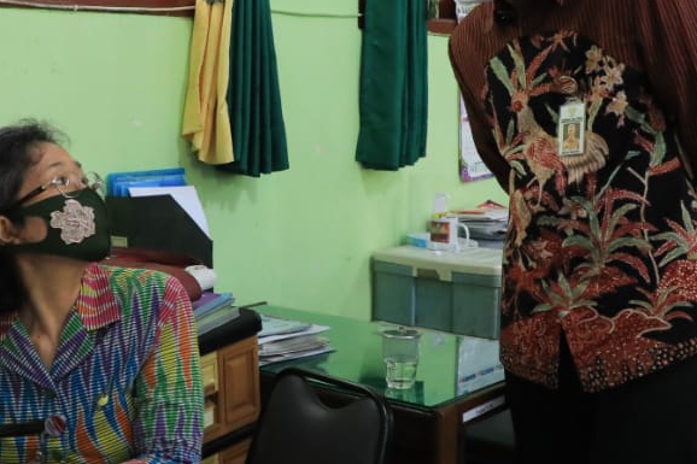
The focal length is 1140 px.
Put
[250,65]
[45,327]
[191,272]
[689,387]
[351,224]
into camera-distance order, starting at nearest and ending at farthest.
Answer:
[45,327] < [689,387] < [191,272] < [250,65] < [351,224]

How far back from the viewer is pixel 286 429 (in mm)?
1777

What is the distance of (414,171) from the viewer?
363 centimetres

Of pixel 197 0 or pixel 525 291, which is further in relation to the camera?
pixel 197 0

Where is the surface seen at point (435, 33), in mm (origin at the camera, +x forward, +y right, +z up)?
(3679, 279, 640)

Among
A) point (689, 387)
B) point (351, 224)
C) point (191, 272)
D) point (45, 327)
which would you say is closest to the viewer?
point (45, 327)

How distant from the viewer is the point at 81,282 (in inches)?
62.1

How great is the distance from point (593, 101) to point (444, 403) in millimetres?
658

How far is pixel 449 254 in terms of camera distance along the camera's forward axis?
3.37m

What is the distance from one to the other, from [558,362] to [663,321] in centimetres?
18

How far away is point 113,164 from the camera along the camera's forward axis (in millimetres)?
2623

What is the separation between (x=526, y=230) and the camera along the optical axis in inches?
75.2

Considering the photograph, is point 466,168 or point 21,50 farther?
point 466,168

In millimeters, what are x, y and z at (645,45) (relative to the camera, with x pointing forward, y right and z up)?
(1789, 459, 290)

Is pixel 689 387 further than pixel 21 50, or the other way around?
pixel 21 50

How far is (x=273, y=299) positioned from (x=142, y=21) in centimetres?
86

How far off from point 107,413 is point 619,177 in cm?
86

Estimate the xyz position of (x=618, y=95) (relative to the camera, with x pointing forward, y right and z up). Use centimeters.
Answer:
(179, 42, 21)

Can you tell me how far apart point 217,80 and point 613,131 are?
3.88 feet

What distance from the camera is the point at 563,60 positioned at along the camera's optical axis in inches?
72.2

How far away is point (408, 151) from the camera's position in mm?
3392

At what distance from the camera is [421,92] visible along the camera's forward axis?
3.43 metres

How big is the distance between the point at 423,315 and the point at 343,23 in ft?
2.89
